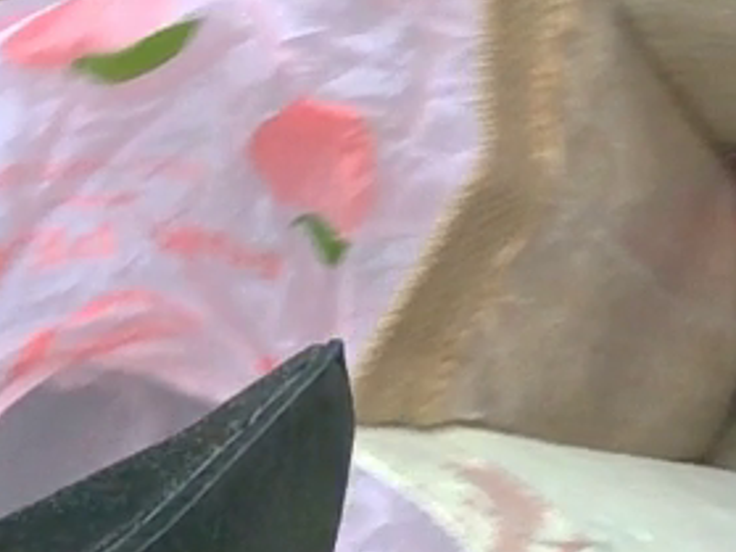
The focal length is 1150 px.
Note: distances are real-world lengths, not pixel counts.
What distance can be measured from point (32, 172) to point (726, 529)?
304mm

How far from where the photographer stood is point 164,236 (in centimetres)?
47.7

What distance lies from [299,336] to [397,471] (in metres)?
0.253

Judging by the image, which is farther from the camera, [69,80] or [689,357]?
[69,80]

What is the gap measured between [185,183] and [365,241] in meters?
0.079

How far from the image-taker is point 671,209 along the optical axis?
322 mm

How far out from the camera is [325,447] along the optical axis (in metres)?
0.139

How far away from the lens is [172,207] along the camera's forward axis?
0.476 m

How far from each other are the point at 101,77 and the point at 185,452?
14.54 inches

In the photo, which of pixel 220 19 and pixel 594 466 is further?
pixel 220 19

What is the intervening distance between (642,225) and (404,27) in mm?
153

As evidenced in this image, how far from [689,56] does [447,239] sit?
0.315ft

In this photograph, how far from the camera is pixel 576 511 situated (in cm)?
24.3

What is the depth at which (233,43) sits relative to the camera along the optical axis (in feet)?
1.462

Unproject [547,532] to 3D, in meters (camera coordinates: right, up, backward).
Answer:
(0.037, -0.052, -0.232)

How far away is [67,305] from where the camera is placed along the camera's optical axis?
464 millimetres

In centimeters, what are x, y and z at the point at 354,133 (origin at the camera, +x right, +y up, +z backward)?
(-0.3, 5.4, -44.1)

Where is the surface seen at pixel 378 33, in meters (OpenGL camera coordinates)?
(0.005, 0.090, -0.426)

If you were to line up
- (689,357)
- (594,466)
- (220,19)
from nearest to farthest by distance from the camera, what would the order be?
(594,466)
(689,357)
(220,19)

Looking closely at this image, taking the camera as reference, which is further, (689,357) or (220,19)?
(220,19)

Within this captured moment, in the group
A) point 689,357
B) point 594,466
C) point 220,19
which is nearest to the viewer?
point 594,466

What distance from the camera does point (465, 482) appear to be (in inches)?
9.35

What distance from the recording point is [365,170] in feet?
1.452
